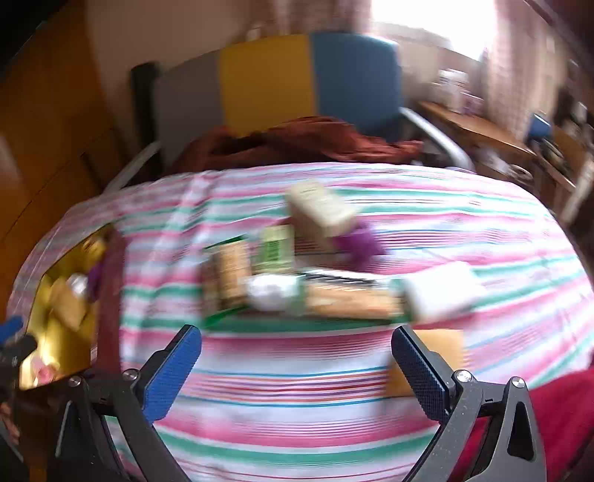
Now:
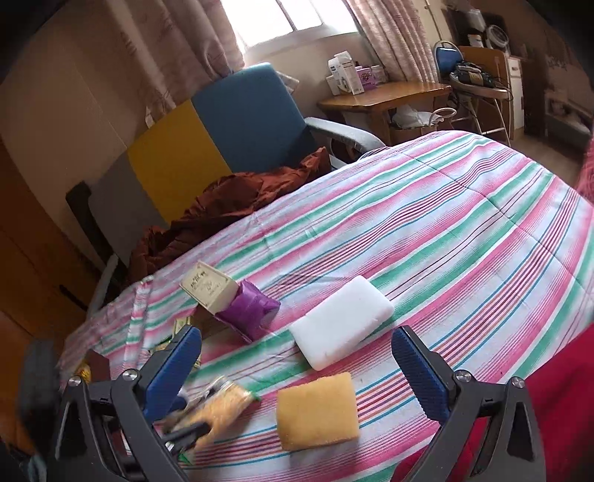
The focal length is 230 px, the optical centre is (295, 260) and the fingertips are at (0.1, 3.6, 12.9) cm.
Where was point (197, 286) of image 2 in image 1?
[309, 201]
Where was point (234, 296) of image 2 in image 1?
[354, 227]
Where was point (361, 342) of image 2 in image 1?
[456, 313]
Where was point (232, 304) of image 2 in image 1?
[352, 234]
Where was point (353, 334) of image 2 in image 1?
[458, 303]
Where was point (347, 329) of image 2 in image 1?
[454, 297]
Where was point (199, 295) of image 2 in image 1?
[313, 210]
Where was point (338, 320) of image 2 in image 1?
[447, 287]
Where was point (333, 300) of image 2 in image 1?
[444, 270]
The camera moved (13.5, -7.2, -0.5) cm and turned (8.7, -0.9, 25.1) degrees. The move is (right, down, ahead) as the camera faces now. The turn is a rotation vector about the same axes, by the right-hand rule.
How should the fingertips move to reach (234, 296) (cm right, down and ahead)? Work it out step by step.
Match in image 1: (354, 227)
Lens distortion: small
Corrected for the turn = (354, 227) rotated by (-8.7, 0.9, -25.1) degrees = (345, 239)
Disparity in x = 345 - 234 = 111 px
Pixels from centre = 345 - 295 = 50 px
Depth = (focal length × move right - pixels from centre × move ahead) / disparity = (230 × 13.5 - 50 × (-0.5)) / 111 = (3105 - (-25)) / 111 = 3130 / 111 = 28.2 cm
Right of the camera ≈ -7.8 cm
Down from the camera ≈ 4.6 cm
From the fingertips = (right, down, depth) - fingertips = (-7.8, 4.6, 28.2) - (0.1, 3.6, 12.9) = (-7.9, 1.0, 15.3) cm
Would closing now pinch that exact spot? no
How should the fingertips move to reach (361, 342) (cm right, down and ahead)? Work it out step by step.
Match in image 1: (456, 313)
Lens distortion: too large to triangulate
Depth ≈ 20.7 cm
Right of the camera ≈ 6.4 cm
Down from the camera ≈ 8.0 cm
From the fingertips = (right, down, depth) - fingertips = (6.4, 8.0, 20.7) - (0.1, 3.6, 12.9) = (6.3, 4.4, 7.8) cm
Would closing now pinch that exact spot? no
